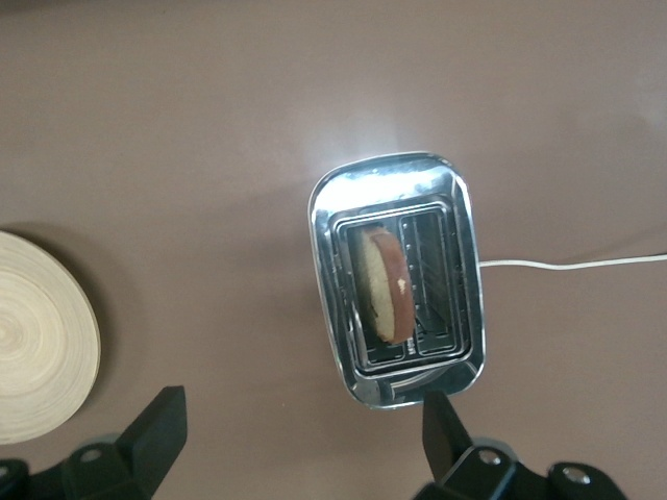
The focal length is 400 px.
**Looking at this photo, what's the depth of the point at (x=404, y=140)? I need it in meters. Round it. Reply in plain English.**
The point at (x=404, y=140) is at a depth of 0.55 m.

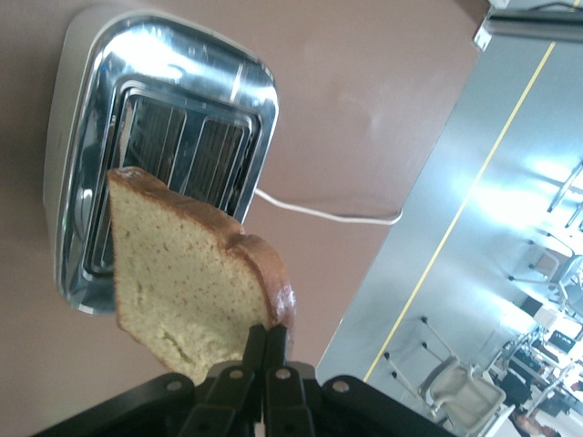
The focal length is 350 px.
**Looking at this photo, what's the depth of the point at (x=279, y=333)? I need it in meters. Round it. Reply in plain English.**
The point at (x=279, y=333) is at a depth of 0.15 m.

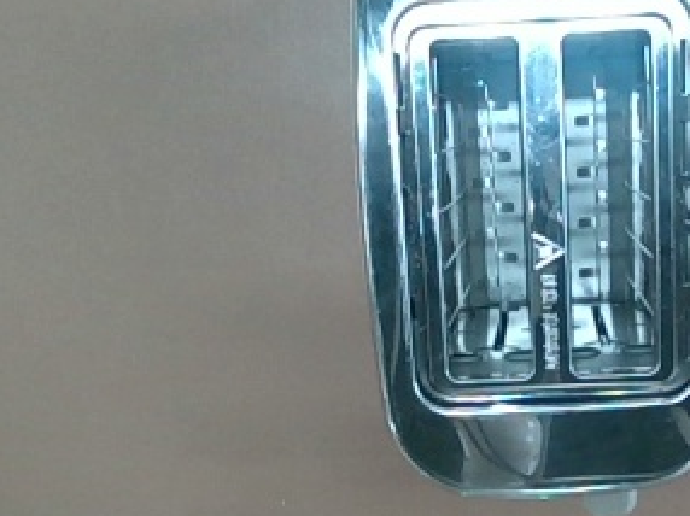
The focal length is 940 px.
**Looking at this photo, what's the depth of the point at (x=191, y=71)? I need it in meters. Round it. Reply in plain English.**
The point at (x=191, y=71) is at a depth of 0.58 m.

